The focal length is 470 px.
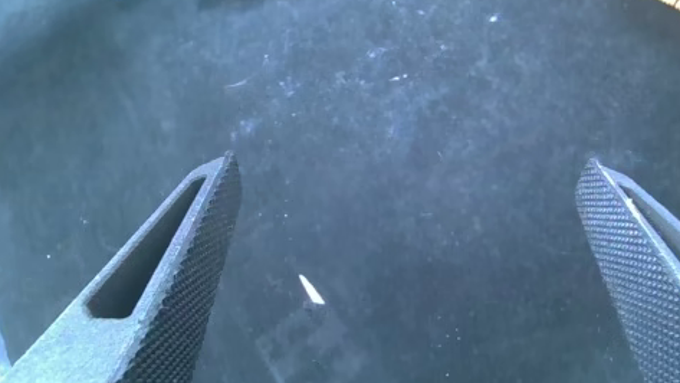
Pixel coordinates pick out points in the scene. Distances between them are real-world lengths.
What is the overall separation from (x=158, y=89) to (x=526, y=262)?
306 millimetres

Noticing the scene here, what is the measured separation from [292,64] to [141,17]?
0.178 m

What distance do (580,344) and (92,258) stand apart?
31.2cm

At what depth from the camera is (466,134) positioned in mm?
275

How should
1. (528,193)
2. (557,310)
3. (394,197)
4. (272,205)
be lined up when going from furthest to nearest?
(272,205)
(394,197)
(528,193)
(557,310)

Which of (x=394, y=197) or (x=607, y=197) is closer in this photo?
(x=607, y=197)

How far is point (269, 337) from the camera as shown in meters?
0.265

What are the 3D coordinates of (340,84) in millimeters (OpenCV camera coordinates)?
(1, -74, 324)

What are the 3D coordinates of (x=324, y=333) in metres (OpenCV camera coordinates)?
(-0.008, 0.077, 0.256)

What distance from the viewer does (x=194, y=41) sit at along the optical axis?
395 mm

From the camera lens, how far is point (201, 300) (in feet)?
0.356

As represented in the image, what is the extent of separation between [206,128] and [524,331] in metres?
0.254

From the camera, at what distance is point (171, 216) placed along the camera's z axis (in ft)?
0.360

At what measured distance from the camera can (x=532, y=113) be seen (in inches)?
10.50

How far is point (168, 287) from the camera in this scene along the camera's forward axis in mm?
92

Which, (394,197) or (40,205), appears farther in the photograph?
(40,205)

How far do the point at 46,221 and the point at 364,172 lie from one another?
0.252 metres

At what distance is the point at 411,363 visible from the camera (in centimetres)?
23.3

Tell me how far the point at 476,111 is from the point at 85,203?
0.951 feet

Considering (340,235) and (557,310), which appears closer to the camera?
(557,310)

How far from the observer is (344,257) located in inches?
10.63

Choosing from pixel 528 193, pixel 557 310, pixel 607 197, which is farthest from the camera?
pixel 528 193

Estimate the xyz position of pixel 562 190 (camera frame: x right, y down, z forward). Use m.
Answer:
(0.120, 0.000, 0.243)
